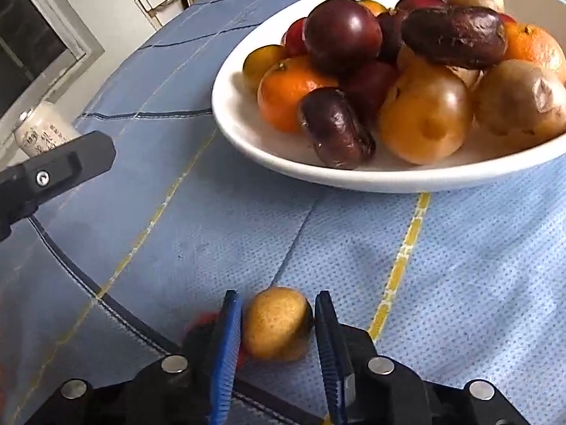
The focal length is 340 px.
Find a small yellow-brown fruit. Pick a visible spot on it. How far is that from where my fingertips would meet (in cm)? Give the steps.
Where the fingertips would meet: at (282, 309), depth ≈ 12.9 cm
Small yellow-brown fruit: at (277, 324), depth ≈ 11.4 cm
Forward = object depth - fingertip depth = 11.4 - 12.9 = -1.5 cm
Right of the fingertips ≈ -0.2 cm
Down from the fingertips ≈ 0.1 cm
Distance = sqrt(forward^2 + right^2 + down^2) = sqrt((-1.5)^2 + (-0.2)^2 + 0.1^2) = 1.5 cm
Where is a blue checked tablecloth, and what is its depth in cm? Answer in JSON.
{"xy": [524, 281], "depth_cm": 10.2}
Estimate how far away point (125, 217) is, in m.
0.230
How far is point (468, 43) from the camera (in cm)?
9.2
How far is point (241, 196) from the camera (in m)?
0.190
